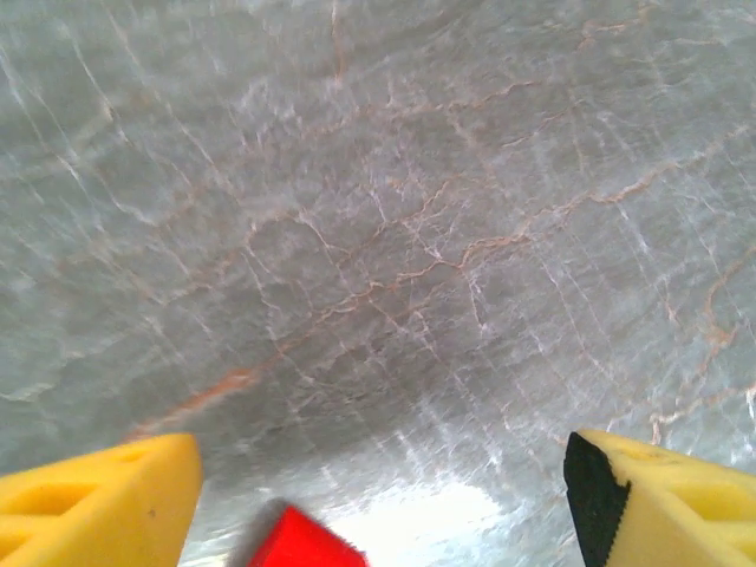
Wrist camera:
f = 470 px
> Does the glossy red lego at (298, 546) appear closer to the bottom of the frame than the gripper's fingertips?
yes
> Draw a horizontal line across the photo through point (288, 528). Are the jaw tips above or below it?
above
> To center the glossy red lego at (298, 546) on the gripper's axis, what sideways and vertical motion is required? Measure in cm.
2.3 cm to the left, then 5.7 cm down
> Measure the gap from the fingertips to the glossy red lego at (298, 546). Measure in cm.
6.5 cm
